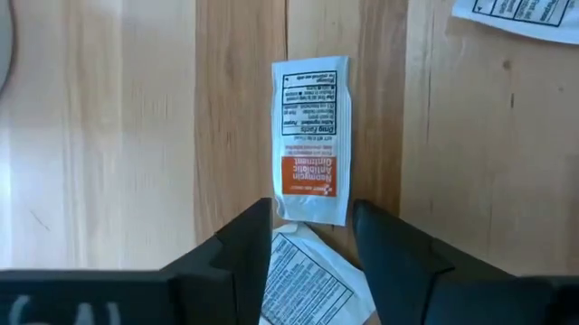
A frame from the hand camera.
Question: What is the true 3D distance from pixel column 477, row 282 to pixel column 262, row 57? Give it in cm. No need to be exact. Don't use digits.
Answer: Ten centimetres

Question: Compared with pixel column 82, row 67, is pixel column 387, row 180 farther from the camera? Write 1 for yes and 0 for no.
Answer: 0

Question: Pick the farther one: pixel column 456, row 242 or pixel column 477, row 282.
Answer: Pixel column 456, row 242

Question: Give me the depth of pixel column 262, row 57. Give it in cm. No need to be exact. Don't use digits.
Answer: Twelve centimetres

